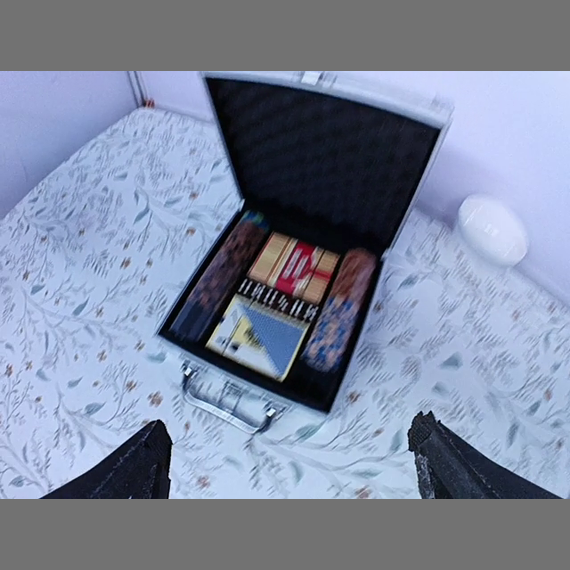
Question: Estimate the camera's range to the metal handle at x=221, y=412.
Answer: 11.5 inches

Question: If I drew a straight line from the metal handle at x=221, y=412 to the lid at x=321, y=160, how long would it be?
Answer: 10.6 inches

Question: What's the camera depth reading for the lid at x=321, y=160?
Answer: 10.3 inches

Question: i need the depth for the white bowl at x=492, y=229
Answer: 14.7 inches

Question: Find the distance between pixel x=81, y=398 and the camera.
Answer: 11.5 inches

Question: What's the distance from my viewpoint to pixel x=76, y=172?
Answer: 19.8 inches

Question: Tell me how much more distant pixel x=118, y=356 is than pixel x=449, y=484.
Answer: 10.1 inches

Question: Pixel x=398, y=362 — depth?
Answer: 12.7 inches

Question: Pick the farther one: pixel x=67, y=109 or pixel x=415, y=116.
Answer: Pixel x=67, y=109

